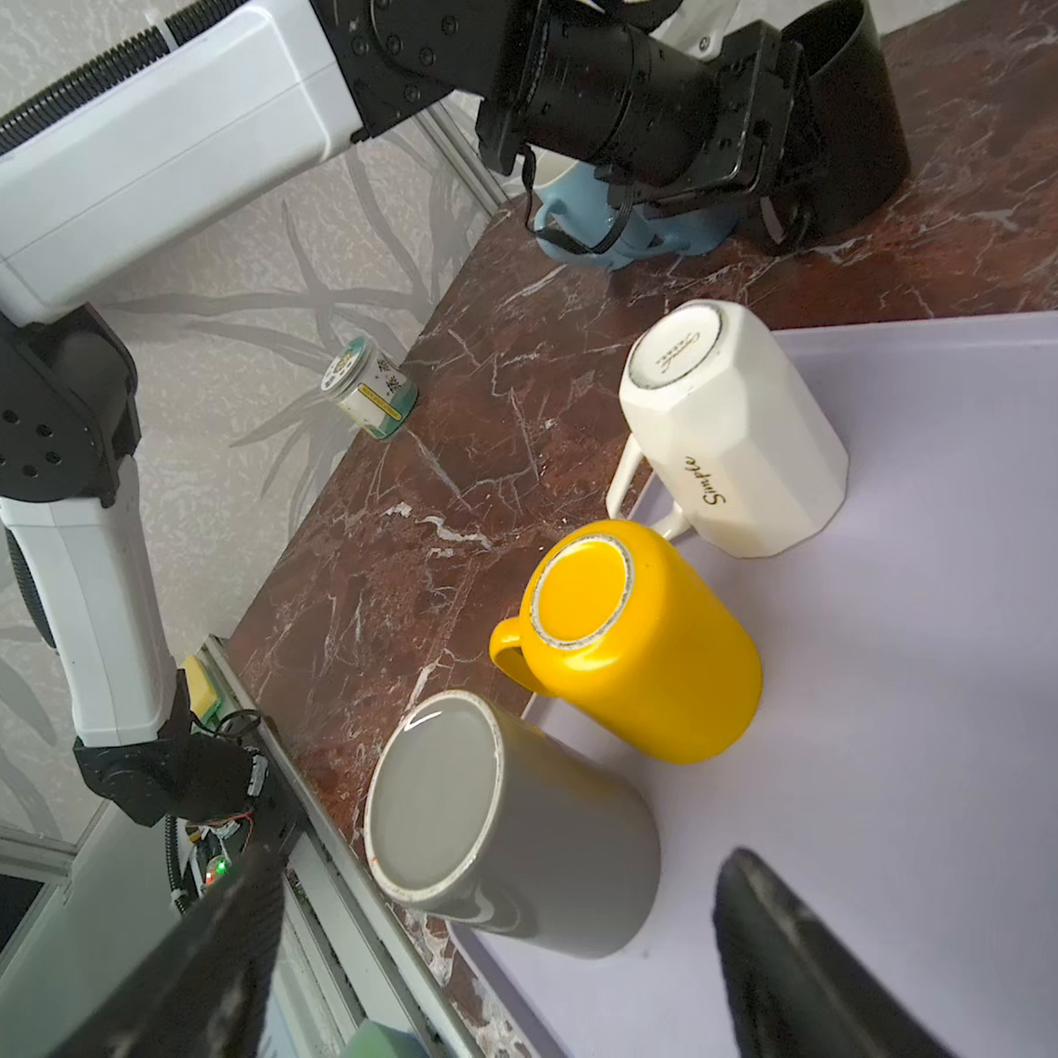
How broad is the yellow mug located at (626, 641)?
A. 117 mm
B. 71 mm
B

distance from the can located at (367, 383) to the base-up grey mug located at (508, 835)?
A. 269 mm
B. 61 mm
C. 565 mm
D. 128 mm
C

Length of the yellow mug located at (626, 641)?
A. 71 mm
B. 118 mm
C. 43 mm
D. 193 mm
B

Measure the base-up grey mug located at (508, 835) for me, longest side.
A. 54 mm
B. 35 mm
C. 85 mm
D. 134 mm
D

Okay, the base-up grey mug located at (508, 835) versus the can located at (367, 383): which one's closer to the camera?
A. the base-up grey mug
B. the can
A

